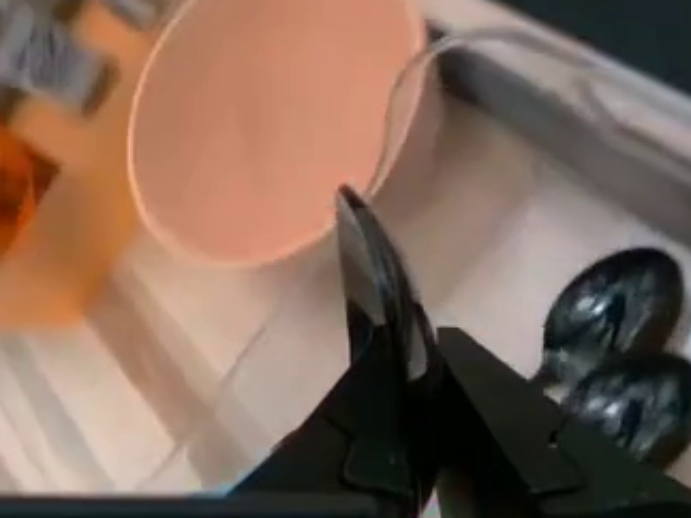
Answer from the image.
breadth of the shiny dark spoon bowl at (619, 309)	3.1 cm
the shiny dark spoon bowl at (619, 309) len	5.2 cm
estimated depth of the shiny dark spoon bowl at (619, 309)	23.6 cm
